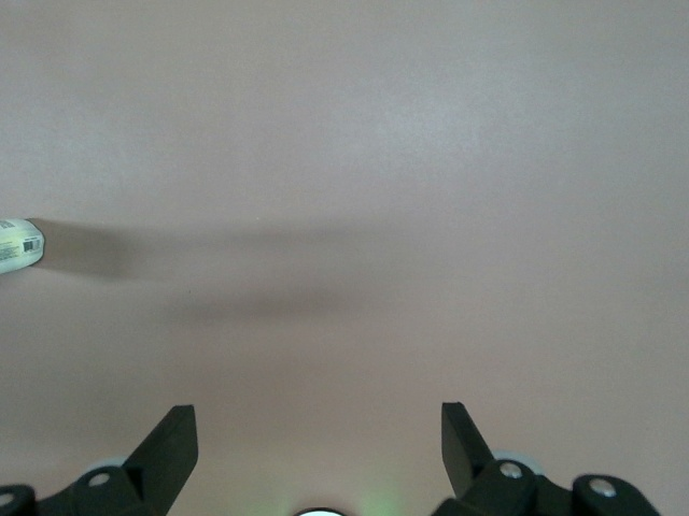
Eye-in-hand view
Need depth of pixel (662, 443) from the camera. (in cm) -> Around 64.6 cm
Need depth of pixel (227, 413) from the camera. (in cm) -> Around 66.2 cm
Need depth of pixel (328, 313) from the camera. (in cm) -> Around 62.2 cm
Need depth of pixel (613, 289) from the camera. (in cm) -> Around 59.8 cm
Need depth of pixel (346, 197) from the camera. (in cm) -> Around 58.5 cm
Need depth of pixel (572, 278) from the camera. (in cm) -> Around 59.7 cm
